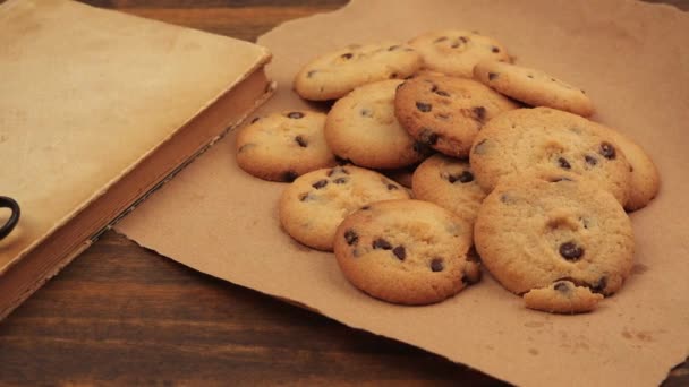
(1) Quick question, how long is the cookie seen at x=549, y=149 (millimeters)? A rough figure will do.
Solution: 62 mm
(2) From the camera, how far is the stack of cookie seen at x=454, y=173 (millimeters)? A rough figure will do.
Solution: 452 mm
